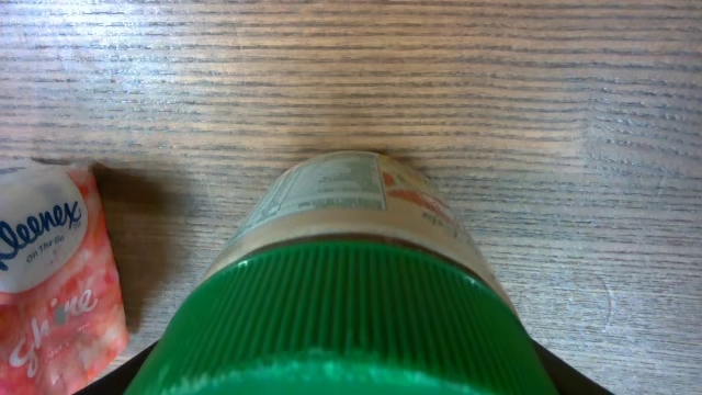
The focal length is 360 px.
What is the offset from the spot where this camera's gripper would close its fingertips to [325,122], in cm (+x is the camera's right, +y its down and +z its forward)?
(-0.7, -5.7, 1.4)

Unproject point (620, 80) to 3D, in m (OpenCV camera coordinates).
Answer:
(0.078, -0.033, 0.101)

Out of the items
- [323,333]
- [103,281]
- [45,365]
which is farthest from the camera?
[103,281]

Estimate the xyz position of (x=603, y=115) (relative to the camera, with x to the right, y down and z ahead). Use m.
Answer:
(0.076, -0.024, 0.104)

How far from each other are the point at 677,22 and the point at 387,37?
7.8cm

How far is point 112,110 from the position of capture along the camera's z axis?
4.32 inches

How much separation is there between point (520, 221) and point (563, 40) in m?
0.055

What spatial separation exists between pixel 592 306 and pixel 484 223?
0.054 m

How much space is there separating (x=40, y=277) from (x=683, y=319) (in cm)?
20.6

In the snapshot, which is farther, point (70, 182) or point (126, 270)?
point (126, 270)

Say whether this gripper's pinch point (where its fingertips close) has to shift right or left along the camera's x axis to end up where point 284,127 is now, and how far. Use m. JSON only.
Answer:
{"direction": "left", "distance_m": 0.019}

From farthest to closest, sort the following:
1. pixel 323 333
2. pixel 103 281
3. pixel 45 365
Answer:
1. pixel 103 281
2. pixel 45 365
3. pixel 323 333

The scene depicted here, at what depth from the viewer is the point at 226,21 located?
0.100 metres

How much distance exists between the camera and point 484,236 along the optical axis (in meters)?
0.119

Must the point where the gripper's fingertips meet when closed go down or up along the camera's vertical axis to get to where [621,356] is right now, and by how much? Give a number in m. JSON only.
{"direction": "down", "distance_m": 0.026}

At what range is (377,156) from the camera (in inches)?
4.28

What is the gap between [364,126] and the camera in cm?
10.8

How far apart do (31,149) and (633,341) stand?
22.2 centimetres

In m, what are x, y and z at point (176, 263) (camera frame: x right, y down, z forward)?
(-0.062, 0.024, 0.128)

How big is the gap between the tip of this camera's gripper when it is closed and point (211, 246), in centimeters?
5.9

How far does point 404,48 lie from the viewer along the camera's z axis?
3.95 inches

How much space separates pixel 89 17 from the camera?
0.331 feet

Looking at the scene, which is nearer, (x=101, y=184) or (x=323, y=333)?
(x=323, y=333)

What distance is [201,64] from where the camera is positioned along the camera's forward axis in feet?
0.341

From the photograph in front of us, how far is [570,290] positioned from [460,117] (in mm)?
75

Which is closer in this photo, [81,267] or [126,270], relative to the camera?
[81,267]

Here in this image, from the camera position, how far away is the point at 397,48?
100mm
